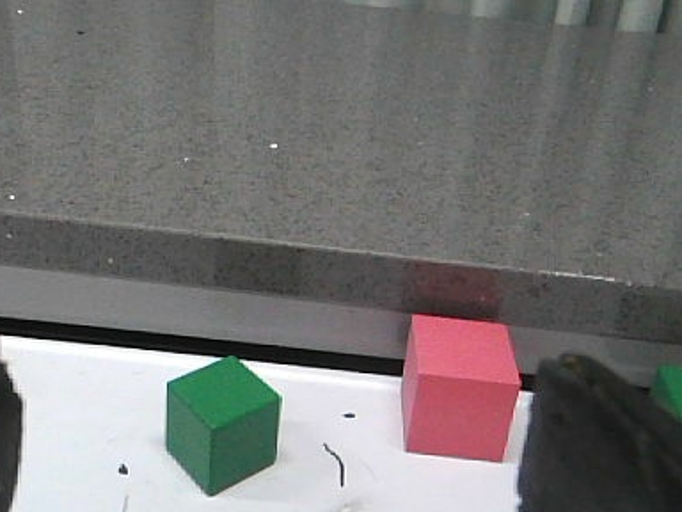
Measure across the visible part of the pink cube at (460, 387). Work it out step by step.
Actual size: about 8.3 cm
Opposite edges: (453, 456), (467, 320)
Size in pixels = sqrt((467 - 453)^2 + (456 - 320)^2) = 137 px
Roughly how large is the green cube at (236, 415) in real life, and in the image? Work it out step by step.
Actual size: about 7.2 cm
Opposite edges: (169, 449), (277, 395)
Size in pixels = sqrt((277 - 169)^2 + (449 - 395)^2) = 121 px
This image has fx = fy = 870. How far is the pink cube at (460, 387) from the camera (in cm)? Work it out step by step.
Depth = focal length * actual size / size in pixels = 870 * 8.3 / 137 = 52.7 cm
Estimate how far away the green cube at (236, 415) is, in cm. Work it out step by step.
Depth = focal length * actual size / size in pixels = 870 * 7.2 / 121 = 51.8 cm
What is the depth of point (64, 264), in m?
0.580
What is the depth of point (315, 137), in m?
0.714
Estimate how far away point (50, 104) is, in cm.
73.0
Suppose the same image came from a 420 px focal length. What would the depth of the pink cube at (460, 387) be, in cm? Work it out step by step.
Depth = focal length * actual size / size in pixels = 420 * 8.3 / 137 = 25.4 cm
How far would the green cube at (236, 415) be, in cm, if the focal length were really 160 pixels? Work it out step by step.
Depth = focal length * actual size / size in pixels = 160 * 7.2 / 121 = 9.5 cm
